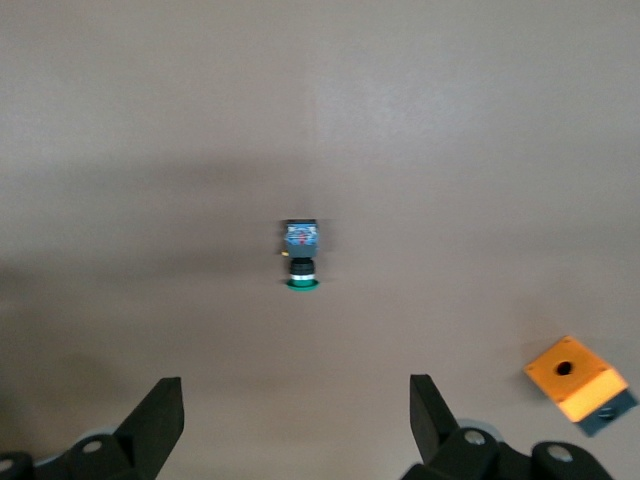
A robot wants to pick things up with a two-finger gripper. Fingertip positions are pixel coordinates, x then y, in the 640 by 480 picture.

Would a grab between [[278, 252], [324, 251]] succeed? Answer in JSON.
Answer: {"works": true}

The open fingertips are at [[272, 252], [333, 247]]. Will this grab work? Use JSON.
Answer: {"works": true}

